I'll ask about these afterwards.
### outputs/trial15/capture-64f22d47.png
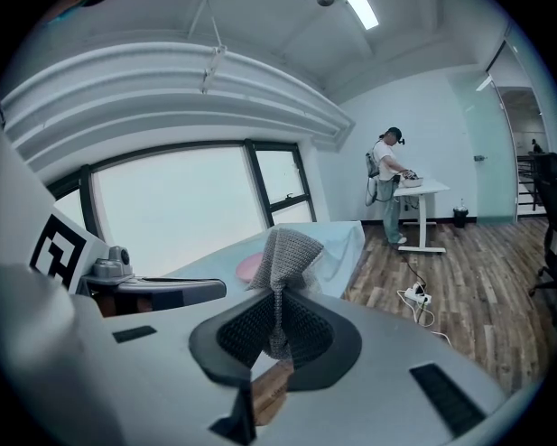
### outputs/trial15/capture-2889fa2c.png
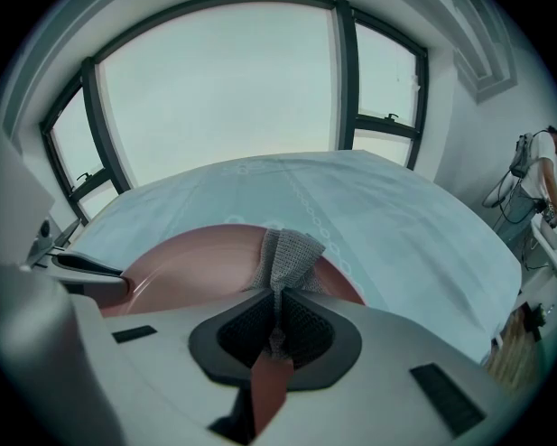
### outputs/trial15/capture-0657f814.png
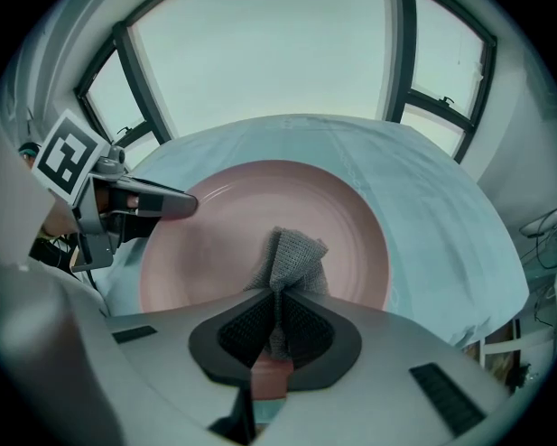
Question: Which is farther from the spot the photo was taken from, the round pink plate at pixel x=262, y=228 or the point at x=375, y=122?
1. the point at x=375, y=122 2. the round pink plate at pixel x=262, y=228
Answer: 1

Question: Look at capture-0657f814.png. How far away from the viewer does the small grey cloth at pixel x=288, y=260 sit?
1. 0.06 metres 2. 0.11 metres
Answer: 2

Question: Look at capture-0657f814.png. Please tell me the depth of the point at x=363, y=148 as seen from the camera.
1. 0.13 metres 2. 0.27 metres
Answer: 2

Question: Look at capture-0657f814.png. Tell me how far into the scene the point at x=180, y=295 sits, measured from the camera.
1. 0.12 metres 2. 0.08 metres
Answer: 1

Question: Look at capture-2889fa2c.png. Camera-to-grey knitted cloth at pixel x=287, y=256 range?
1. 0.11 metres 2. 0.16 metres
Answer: 1

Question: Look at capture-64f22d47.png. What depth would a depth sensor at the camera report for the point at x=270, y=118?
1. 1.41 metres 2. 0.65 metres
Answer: 1

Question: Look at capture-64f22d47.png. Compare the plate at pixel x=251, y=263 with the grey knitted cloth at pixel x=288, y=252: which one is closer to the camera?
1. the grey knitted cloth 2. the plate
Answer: 1

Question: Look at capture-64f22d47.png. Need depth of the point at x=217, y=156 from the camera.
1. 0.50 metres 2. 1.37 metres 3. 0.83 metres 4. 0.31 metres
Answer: 2

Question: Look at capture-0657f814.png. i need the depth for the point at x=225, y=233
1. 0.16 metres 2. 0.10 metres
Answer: 1

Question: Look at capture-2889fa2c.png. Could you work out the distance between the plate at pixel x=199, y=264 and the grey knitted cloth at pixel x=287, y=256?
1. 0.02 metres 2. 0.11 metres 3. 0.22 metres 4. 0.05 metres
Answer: 2

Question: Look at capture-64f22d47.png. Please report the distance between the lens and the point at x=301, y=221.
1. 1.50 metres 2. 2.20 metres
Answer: 2

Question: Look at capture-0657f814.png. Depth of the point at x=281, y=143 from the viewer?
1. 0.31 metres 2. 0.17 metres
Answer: 1

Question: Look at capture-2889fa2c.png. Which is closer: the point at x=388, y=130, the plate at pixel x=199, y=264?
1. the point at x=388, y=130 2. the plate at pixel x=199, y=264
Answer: 2

